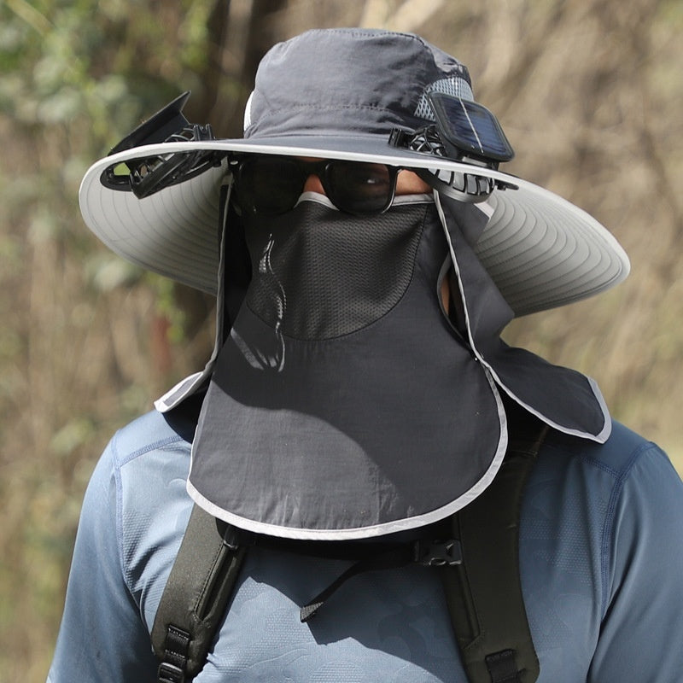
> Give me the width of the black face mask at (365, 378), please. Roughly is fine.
299 millimeters.
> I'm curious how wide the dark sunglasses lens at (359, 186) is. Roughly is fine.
58 millimeters.
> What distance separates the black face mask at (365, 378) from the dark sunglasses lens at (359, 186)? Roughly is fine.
166 millimeters.
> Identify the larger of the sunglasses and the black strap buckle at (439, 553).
The sunglasses.
